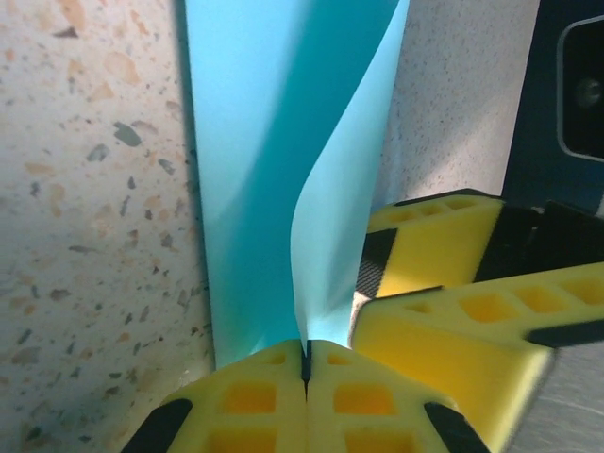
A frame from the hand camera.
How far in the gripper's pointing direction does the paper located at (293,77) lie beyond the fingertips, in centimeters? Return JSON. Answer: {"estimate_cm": 2.4}
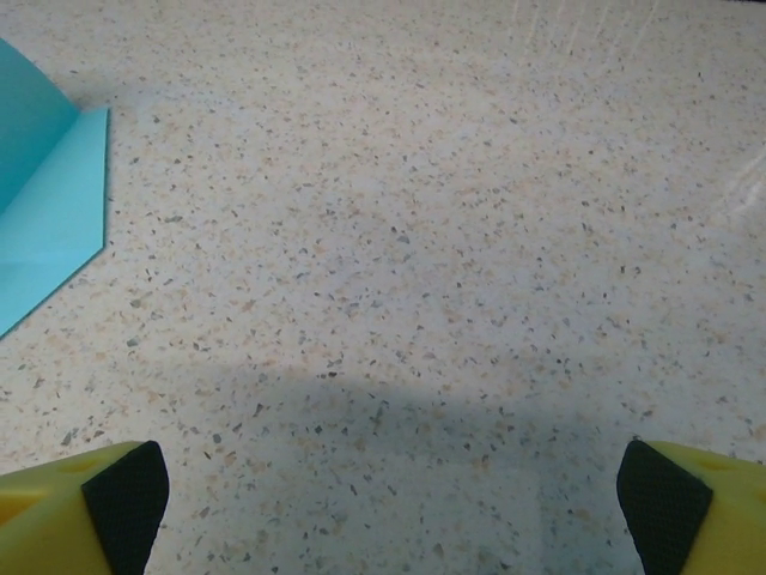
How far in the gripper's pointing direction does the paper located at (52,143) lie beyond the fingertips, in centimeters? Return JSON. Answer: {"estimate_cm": 16.6}
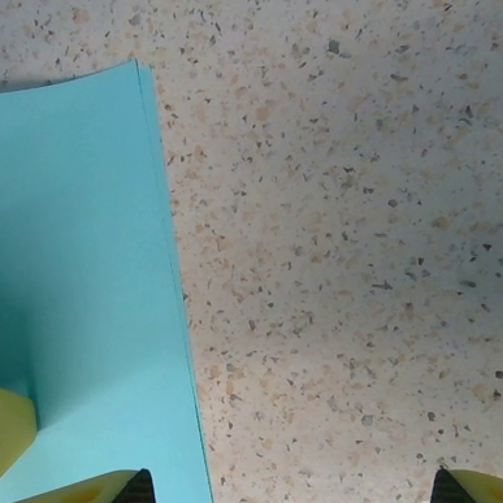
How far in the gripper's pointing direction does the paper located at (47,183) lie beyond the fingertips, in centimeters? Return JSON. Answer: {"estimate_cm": 11.9}
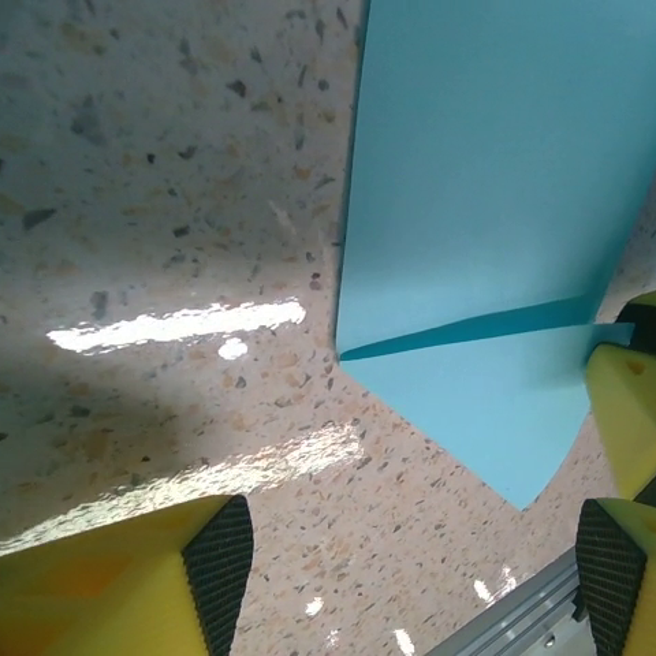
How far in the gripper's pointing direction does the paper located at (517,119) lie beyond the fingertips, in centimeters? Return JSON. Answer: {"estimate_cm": 5.1}
